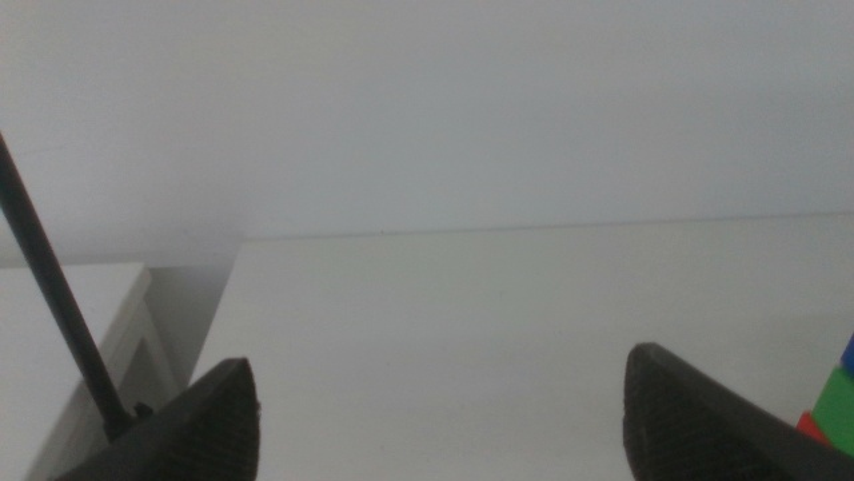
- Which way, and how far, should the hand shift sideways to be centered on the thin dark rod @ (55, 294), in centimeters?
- 27.4 centimeters left
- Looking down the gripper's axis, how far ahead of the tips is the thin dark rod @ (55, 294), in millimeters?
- 300 millimeters
